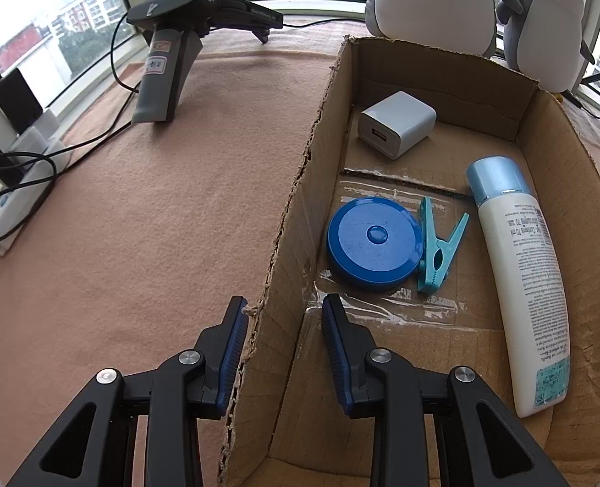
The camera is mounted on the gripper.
1. Depth reading at pixel (231, 194)?
172 mm
2. Depth reading at pixel (302, 315)?
125 mm
3. Depth reading at pixel (409, 18)?
232 mm
4. Depth reading at pixel (513, 205)?
116 mm
5. Depth reading at pixel (415, 222)?
137 mm
6. Depth reading at pixel (275, 85)?
232 mm
